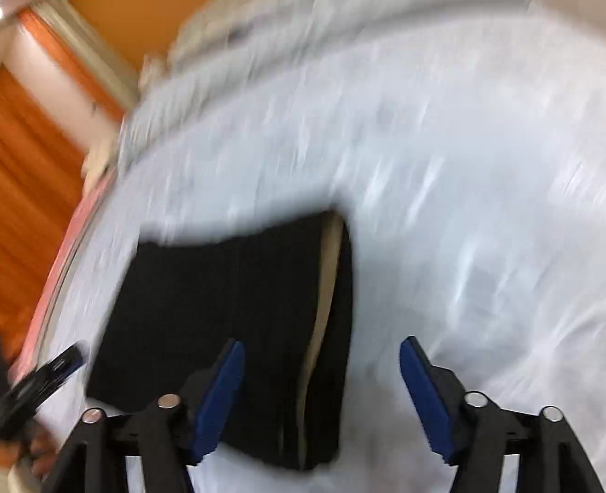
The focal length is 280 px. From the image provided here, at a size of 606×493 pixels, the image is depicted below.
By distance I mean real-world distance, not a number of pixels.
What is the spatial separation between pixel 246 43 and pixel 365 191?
93.2 cm

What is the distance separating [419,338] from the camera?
0.547 ft

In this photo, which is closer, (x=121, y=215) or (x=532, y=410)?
(x=532, y=410)

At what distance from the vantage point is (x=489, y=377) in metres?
0.128

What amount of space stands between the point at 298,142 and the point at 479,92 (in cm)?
25.9

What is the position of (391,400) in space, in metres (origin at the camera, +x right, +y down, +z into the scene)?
(0.054, 0.094, 0.153)

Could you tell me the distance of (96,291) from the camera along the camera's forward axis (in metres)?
0.545

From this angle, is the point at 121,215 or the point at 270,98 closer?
the point at 270,98

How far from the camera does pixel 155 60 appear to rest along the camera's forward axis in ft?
5.741

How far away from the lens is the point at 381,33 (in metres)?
0.608

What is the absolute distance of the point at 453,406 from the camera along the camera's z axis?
0.065m

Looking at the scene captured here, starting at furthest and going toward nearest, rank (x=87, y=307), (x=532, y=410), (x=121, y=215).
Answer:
(x=121, y=215) → (x=87, y=307) → (x=532, y=410)

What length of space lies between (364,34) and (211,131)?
0.529 metres

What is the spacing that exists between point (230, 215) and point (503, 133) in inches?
13.31

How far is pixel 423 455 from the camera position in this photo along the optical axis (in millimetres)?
121

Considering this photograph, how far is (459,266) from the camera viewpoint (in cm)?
17.9

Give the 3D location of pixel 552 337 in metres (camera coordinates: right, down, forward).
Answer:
(0.151, 0.051, 0.117)

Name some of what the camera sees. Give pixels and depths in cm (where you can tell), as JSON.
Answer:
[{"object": "pale bedspread", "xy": [504, 238], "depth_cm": 17.0}, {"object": "black pants", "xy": [238, 330]}]
